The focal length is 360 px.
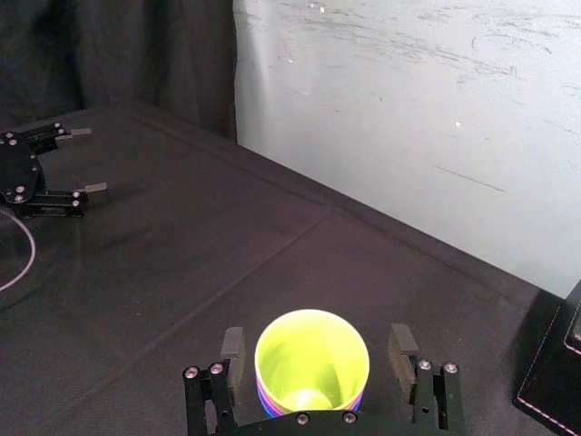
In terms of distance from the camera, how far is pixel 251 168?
0.567m

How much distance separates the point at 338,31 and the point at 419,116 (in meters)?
0.237

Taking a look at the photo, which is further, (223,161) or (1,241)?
(223,161)

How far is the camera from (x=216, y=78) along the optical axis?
0.818 meters

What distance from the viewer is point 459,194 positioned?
67.3 cm

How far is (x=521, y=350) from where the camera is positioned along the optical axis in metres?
0.322

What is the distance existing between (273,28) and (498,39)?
487 millimetres

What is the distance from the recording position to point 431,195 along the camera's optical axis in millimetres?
718

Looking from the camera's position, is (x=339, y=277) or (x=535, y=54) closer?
(x=339, y=277)

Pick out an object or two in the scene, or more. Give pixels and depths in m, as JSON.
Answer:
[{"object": "yellow-green cup", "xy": [310, 359], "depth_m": 0.253}]

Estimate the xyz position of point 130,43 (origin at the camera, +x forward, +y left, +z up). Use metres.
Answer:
(0.724, 0.335, 0.369)

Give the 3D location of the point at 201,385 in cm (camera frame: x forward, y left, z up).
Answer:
(14.8, 3.8, -6.8)

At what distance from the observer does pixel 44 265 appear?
392mm

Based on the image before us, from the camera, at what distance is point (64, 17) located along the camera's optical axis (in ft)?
2.121

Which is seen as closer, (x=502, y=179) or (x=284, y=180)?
(x=284, y=180)

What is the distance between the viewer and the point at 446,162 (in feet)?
2.177

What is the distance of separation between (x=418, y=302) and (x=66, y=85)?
763mm

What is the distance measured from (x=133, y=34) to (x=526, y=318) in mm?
818
